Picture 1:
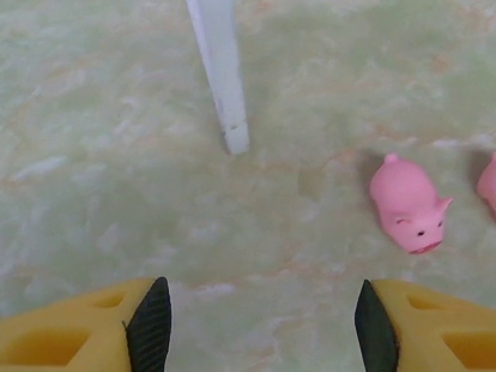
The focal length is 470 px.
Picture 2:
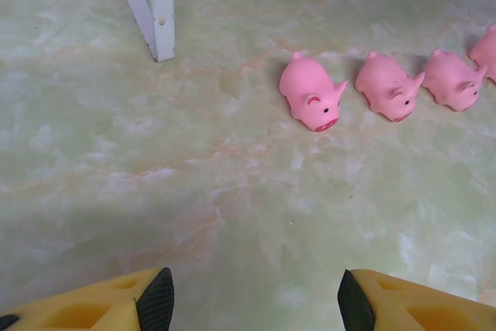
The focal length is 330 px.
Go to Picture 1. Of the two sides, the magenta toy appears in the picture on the right.
